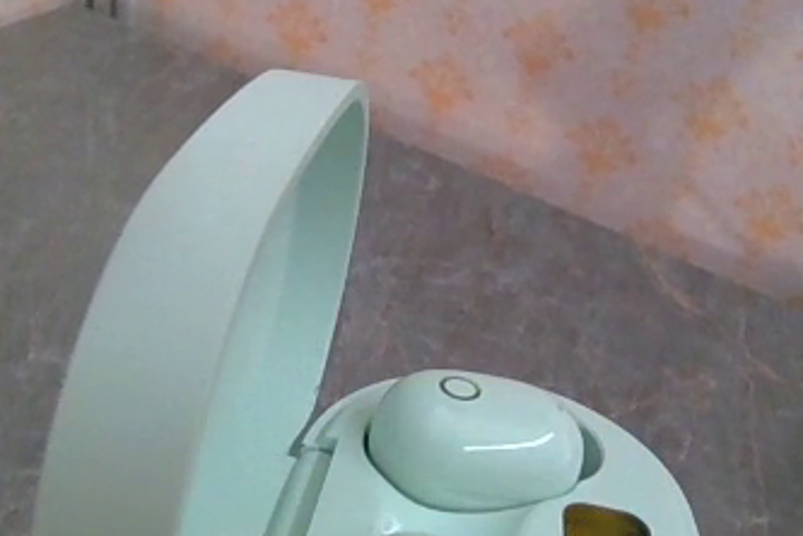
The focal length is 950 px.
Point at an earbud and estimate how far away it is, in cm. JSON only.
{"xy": [461, 440], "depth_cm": 8.8}
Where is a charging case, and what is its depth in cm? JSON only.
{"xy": [167, 527], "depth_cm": 5.6}
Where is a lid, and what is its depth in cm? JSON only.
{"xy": [210, 322], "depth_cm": 5.6}
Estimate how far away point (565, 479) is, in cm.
9.0
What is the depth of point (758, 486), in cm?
54.0
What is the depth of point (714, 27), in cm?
68.1
